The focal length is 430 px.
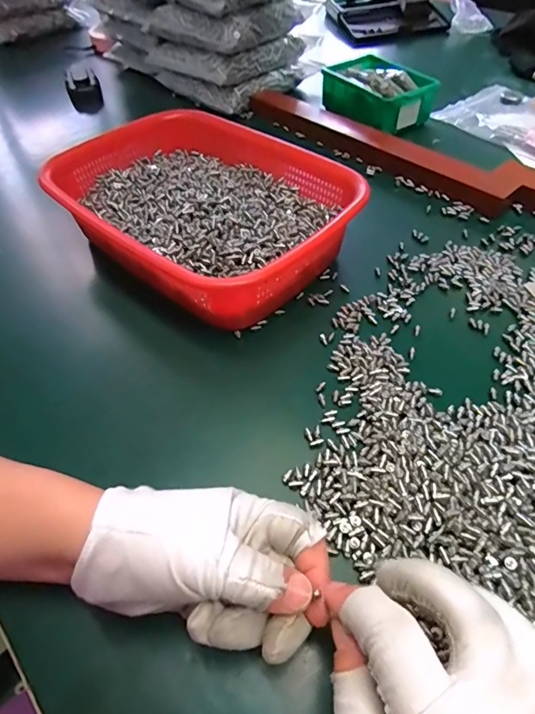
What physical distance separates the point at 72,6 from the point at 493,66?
91.6cm

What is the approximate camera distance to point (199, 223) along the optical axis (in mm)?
387

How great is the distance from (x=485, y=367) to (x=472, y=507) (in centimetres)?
12.2

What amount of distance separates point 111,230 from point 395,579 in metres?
0.323

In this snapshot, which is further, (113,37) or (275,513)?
(113,37)

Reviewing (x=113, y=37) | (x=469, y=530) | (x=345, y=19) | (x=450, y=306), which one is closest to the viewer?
(x=469, y=530)

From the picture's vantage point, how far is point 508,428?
0.296 meters

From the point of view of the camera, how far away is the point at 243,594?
18.9cm

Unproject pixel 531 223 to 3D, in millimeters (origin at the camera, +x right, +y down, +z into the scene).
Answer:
(280, -142, 453)

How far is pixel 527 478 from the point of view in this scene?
0.876 ft

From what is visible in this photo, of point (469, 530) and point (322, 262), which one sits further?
point (322, 262)

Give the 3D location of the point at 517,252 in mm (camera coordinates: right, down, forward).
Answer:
(249, -104, 424)

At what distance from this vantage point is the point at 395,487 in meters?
0.269

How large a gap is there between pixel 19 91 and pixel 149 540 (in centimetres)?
121.3

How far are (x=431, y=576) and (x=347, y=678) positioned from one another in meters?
0.052

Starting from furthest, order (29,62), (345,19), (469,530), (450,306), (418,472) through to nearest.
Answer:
(29,62)
(345,19)
(450,306)
(418,472)
(469,530)

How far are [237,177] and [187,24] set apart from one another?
347mm

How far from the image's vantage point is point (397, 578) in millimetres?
184

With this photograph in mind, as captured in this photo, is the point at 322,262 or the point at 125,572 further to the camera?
the point at 322,262

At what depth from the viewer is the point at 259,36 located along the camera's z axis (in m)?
0.611

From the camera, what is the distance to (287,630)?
191 mm

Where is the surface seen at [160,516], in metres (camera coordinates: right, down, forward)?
(-0.052, 0.077, 0.207)

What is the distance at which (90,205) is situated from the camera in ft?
1.397
